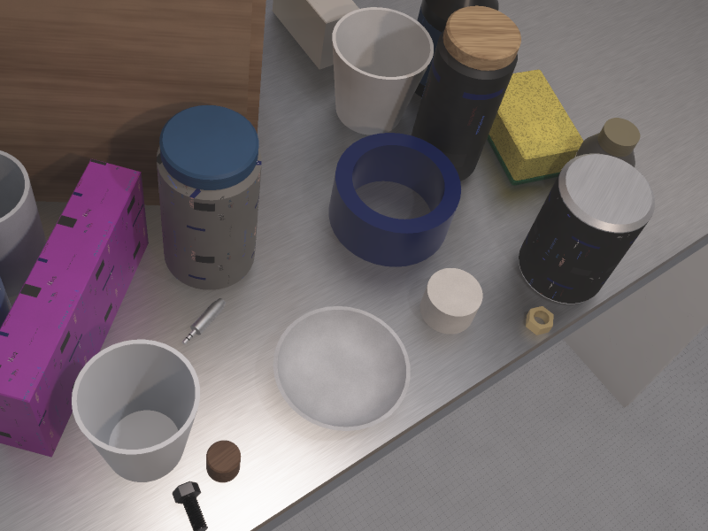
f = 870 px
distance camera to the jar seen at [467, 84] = 67 cm
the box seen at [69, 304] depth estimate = 55 cm
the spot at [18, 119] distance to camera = 62 cm
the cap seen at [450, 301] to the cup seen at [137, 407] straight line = 24 cm
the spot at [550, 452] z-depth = 142 cm
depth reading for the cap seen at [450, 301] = 67 cm
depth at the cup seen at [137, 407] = 61 cm
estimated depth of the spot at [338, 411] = 63 cm
